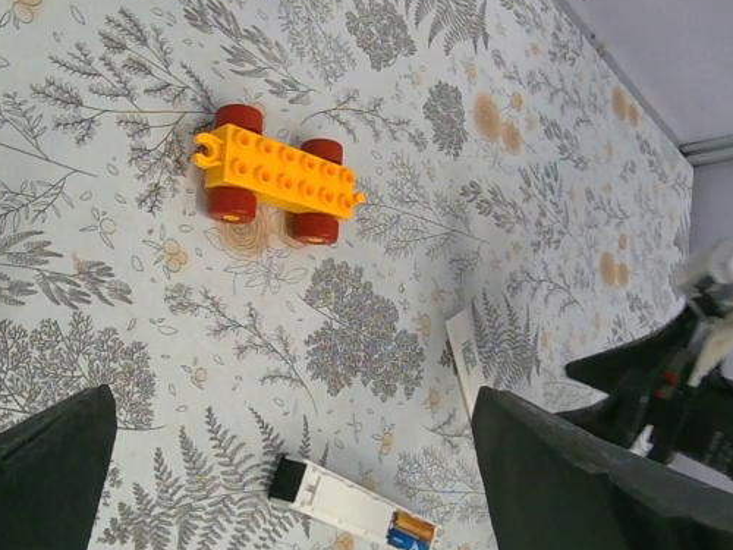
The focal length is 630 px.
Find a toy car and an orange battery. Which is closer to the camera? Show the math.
Toy car: at (261, 170), depth ≈ 34.5 cm
Orange battery: at (417, 527), depth ≈ 43.7 cm
Compare the depths: 34.5 < 43.7
Closer: toy car
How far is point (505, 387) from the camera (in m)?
0.56
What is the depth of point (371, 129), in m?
0.45
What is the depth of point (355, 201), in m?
0.40
